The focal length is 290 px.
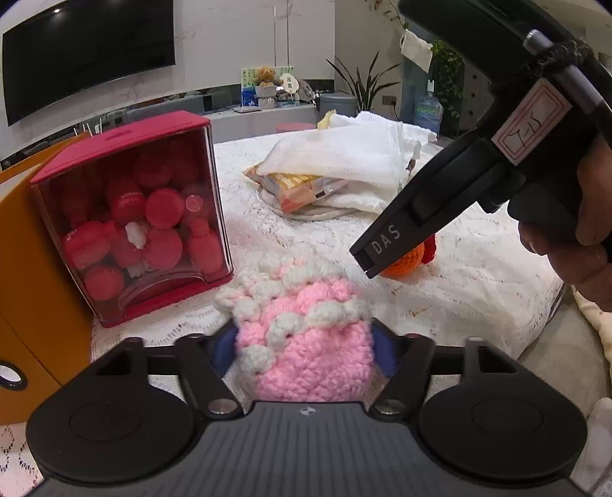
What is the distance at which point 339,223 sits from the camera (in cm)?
28.5

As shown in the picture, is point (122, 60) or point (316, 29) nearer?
point (122, 60)

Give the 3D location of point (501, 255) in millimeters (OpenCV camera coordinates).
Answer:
(190, -1, 234)

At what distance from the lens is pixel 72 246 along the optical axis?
0.439 feet

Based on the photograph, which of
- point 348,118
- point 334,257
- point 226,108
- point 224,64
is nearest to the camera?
point 334,257

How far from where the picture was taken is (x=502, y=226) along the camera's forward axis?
0.28 meters

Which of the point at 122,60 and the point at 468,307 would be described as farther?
the point at 122,60

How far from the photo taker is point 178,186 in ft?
0.54

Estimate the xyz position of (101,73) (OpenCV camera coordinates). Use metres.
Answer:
(-1.176, -1.048, 1.047)

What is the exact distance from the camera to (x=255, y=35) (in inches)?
56.66

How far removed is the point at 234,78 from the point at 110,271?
186.7cm

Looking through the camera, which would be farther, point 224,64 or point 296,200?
point 224,64

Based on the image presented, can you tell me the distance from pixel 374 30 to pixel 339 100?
975mm

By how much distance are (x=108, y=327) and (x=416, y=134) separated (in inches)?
15.47

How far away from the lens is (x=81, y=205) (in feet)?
0.42

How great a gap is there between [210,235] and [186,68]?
178.9 centimetres

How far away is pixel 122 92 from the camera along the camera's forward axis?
4.123 feet

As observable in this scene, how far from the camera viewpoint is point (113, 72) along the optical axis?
1.09m

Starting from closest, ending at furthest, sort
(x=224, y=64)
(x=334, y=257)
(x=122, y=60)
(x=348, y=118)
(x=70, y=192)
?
(x=70, y=192)
(x=334, y=257)
(x=348, y=118)
(x=122, y=60)
(x=224, y=64)

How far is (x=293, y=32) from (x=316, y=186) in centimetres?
193.4

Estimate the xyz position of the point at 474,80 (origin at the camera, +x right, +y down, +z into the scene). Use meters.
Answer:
(1.646, -1.733, 2.051)

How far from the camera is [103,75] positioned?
3.494ft

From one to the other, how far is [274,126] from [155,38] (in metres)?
0.97
